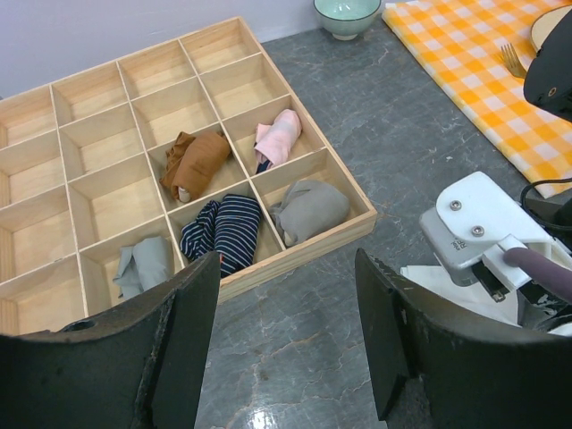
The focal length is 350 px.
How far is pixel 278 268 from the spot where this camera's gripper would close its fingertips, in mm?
258

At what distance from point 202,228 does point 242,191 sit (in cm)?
6.7

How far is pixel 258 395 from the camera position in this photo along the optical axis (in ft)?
1.186

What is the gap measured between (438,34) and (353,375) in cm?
57.5

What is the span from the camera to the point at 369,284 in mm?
123

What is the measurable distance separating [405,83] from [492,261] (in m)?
0.474

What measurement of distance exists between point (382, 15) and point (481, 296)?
0.530 metres

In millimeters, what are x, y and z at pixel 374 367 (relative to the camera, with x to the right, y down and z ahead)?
(28, 51, 116)

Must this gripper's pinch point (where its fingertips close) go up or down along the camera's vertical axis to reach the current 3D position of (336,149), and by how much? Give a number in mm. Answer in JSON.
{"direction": "up", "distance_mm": 115}

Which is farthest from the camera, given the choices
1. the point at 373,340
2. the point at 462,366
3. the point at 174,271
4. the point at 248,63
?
the point at 248,63

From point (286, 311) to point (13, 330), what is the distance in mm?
321

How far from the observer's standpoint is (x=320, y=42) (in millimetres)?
627

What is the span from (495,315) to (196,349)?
0.366 meters

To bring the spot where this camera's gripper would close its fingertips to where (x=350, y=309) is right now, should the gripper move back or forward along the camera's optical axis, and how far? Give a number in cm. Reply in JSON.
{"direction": "forward", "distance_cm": 24.7}

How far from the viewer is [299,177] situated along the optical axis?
1.554 ft

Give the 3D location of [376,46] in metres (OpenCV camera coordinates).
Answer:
(0.150, -0.298, 0.610)

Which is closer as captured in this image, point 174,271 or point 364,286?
point 364,286

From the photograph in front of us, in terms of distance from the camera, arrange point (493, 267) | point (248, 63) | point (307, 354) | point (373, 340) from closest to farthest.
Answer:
point (373, 340), point (493, 267), point (307, 354), point (248, 63)

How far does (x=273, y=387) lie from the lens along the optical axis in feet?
1.195

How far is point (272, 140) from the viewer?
1.510 ft

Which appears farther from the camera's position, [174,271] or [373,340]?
[174,271]

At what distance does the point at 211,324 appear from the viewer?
13.5 cm

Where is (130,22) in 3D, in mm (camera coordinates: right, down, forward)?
(-261, -315, 564)

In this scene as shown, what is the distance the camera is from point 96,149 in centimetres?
53.6

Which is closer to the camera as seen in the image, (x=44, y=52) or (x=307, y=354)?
(x=307, y=354)

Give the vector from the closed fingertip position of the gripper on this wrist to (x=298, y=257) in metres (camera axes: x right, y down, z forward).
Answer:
(0.010, 0.029, 0.252)

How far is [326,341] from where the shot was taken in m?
0.382
